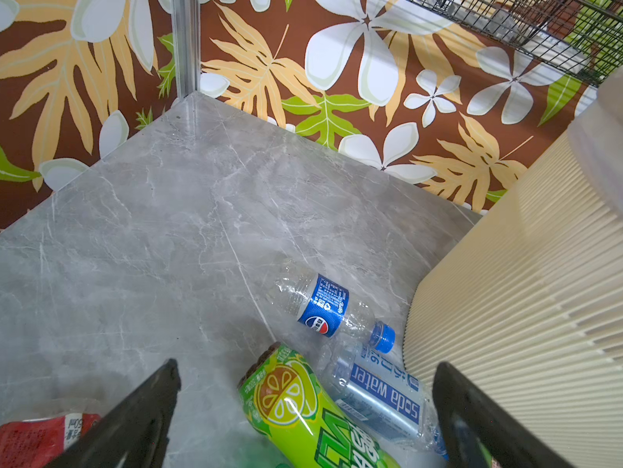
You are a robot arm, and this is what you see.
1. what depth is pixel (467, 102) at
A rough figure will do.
50 cm
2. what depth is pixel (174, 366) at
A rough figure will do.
9 cm
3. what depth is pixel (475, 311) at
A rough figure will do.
25 cm
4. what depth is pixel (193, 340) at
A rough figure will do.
28 cm
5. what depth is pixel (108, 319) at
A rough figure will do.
27 cm
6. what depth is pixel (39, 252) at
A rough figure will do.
28 cm
